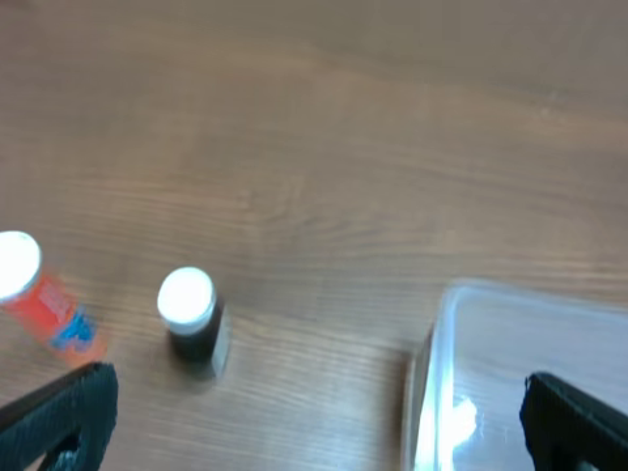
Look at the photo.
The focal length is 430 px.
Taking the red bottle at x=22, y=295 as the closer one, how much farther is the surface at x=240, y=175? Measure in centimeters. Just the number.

22.3

